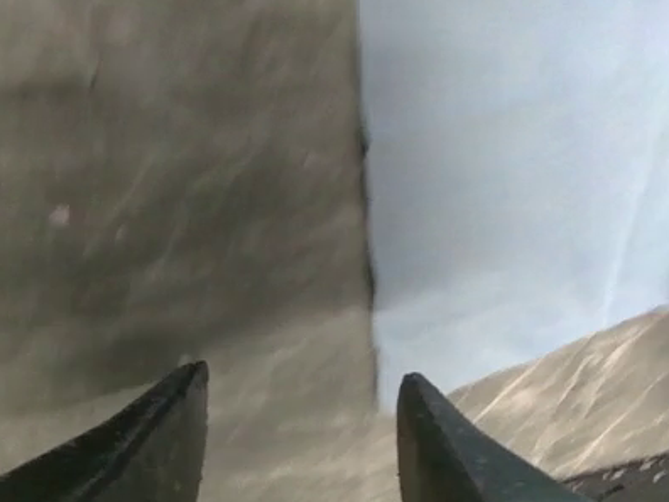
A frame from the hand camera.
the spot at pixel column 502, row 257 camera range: 17.7cm
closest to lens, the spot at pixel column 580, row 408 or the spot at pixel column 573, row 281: the spot at pixel column 573, row 281
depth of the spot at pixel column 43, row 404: 14.4cm
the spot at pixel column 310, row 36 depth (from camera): 12.3cm
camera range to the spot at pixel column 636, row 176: 18.0cm
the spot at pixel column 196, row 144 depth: 12.6cm
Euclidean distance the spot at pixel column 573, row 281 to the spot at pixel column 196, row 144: 11.4cm
